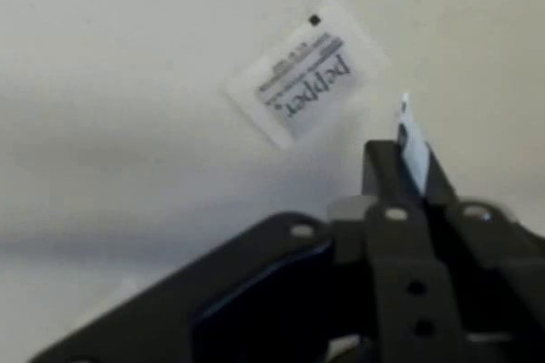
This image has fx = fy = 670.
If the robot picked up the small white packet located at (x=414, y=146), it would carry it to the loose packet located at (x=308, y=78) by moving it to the left in the frame.
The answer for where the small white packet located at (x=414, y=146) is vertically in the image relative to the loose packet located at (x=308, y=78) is down.
